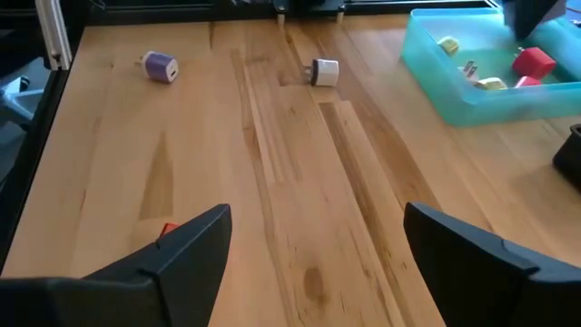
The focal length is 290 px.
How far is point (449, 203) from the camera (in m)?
0.315
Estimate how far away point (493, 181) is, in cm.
33.8
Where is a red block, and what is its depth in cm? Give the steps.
Pixel: (533, 64)
Edges: (520, 54), (546, 75)
Size in pixels = √((546 − 520)² + (75 − 54)²) = 33 px
True size ≈ 4.8 cm
Depth = focal length × true size ÷ size in pixels = 290 × 4.8 ÷ 33 = 42.2 cm
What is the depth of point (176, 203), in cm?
29.0
